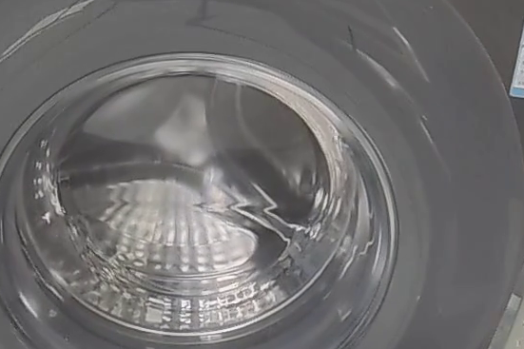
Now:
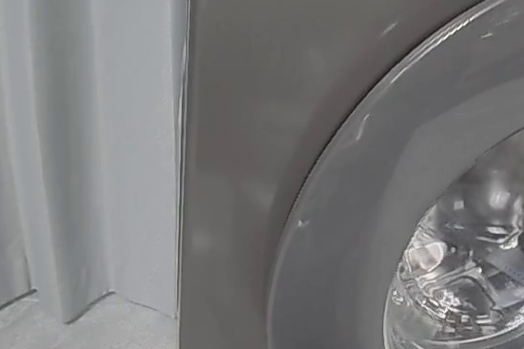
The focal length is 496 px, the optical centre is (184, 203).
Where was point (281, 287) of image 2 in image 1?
out of view
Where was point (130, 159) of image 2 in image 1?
out of view
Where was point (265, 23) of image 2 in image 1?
out of view
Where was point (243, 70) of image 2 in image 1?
out of view
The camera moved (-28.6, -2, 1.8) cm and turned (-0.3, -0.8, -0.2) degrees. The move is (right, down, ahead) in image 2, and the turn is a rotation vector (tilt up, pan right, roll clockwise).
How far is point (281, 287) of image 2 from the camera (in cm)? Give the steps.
In image 1: out of view, so can't triangulate
Depth by eye ≈ 31.9 cm
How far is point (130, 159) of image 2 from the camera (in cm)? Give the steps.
In image 1: out of view, so can't triangulate
Depth by eye ≈ 85.5 cm
